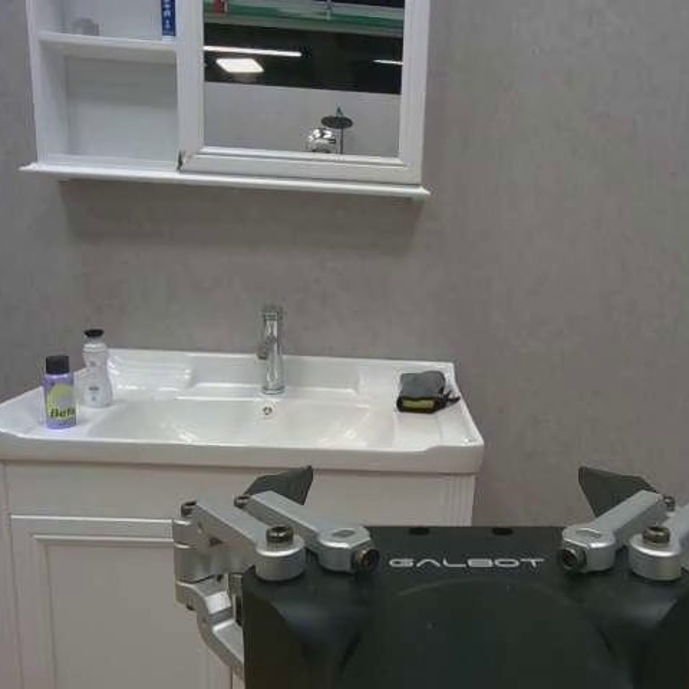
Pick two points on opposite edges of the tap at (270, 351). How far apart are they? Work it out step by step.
Physical span ≈ 19.8 cm
Opposite edges: (270, 305), (271, 394)
Span in the image = √((271 − 270)² + (394 − 305)²) = 89 px
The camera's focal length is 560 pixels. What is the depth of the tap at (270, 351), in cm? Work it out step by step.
Distance = focal length × physical span / span in the image = 560 × 19.8 / 89 = 124.6 cm
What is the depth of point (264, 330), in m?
1.18
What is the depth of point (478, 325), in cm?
129.8
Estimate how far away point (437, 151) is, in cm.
121.6
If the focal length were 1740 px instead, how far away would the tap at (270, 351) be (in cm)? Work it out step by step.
Distance = focal length × physical span / span in the image = 1740 × 19.8 / 89 = 387.1 cm
